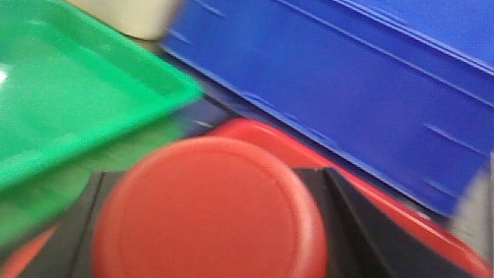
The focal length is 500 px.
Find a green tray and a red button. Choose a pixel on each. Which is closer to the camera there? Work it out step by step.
Green tray: pixel (7, 84), depth ≈ 47.1 cm
Red button: pixel (208, 245), depth ≈ 7.6 cm
Compare the depths: 7.6 < 47.1
Closer to the camera: red button
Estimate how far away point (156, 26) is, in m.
0.681
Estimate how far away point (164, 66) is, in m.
0.559
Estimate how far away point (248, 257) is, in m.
0.075
